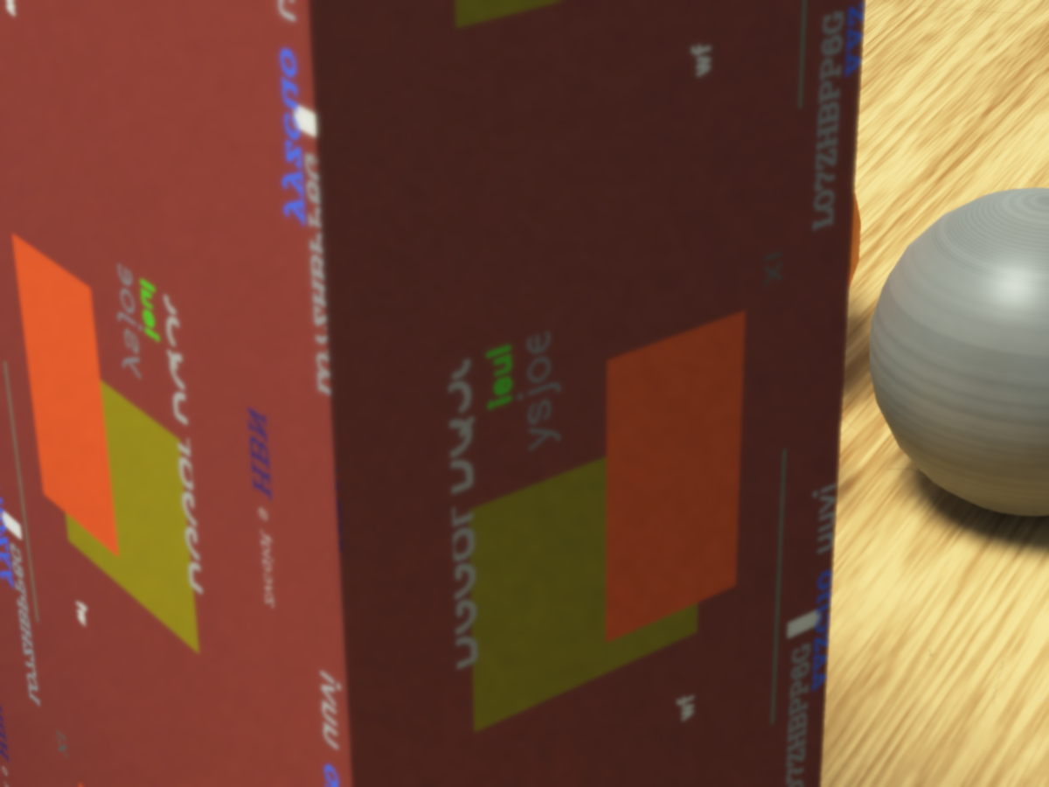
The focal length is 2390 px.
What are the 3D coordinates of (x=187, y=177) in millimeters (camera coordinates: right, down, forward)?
(-31, -20, 222)

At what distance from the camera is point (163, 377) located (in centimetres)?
23.9

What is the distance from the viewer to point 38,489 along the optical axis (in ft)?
0.906

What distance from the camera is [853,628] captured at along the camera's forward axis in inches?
15.35

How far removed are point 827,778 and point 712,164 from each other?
0.150 meters

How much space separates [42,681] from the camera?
294 millimetres

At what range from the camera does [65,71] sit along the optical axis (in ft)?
0.776

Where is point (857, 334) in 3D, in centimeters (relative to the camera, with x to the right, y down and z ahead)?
(6.8, -1.2, 48.5)

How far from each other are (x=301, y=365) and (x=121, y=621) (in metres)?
0.065

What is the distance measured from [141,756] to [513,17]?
0.108 metres

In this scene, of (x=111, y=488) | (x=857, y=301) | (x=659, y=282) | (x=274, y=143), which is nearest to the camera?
(x=274, y=143)

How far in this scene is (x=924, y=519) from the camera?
42.0cm

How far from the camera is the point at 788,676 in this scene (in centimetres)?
26.7

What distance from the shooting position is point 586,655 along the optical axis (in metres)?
0.245

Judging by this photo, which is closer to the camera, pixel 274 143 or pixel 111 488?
pixel 274 143

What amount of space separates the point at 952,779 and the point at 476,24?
0.185 meters

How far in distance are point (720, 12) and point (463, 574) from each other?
59 mm

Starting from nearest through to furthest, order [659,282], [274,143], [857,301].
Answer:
1. [274,143]
2. [659,282]
3. [857,301]

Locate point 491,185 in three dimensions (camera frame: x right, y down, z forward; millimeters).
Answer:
(-3, -19, 214)

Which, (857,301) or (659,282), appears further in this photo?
(857,301)

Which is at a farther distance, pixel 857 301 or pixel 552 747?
pixel 857 301

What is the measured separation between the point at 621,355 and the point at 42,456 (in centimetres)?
7.6

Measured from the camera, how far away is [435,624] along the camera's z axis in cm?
23.0
